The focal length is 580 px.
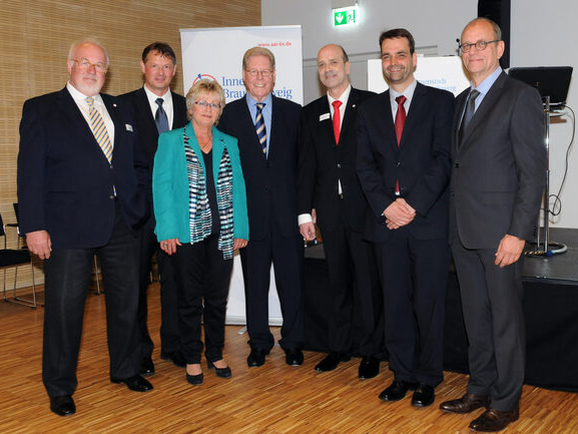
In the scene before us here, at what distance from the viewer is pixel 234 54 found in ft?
15.3

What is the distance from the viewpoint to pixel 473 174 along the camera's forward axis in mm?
2731

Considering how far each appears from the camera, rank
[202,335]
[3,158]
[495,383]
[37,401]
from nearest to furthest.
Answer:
[495,383]
[37,401]
[202,335]
[3,158]

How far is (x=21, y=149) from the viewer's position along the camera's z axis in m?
2.99

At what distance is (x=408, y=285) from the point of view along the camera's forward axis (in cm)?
318

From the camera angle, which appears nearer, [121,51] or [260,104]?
[260,104]

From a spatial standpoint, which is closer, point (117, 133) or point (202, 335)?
point (117, 133)

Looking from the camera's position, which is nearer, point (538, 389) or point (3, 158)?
point (538, 389)

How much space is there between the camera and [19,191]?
116 inches

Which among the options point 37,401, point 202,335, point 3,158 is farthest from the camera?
point 3,158

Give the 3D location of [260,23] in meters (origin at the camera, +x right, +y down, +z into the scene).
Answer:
(-0.44, -3.04, 9.08)

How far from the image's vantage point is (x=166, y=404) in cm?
321

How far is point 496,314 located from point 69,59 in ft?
8.39

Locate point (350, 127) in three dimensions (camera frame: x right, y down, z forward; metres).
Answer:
(0.37, -0.54, 3.47)

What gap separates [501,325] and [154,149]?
226cm

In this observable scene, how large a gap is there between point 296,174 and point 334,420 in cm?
152

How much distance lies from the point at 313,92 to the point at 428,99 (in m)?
5.60

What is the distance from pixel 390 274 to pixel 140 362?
168cm

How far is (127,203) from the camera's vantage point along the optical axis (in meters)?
3.22

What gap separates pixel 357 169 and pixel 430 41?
194 inches

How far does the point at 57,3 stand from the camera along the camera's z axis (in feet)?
21.0

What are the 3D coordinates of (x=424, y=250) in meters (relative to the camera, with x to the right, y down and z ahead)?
(0.71, 0.17, 3.05)

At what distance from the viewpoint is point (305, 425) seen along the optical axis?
114 inches
